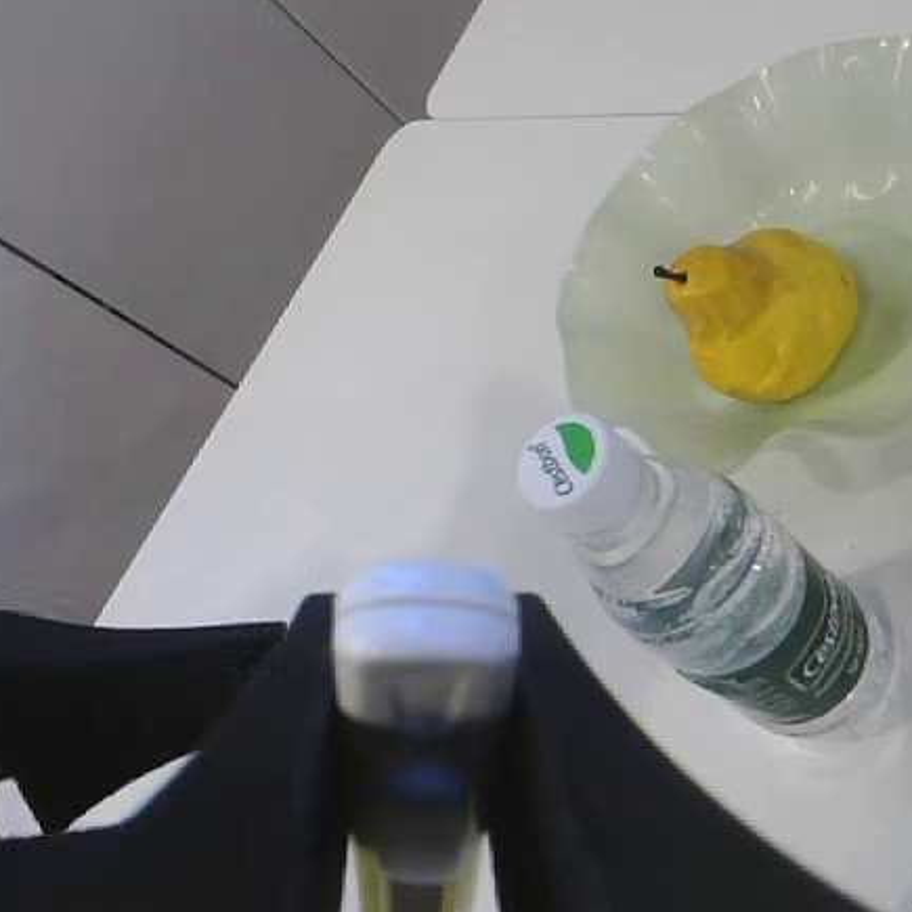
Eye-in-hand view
the pear grasp width	71 mm.
the pear z-depth	422 mm.
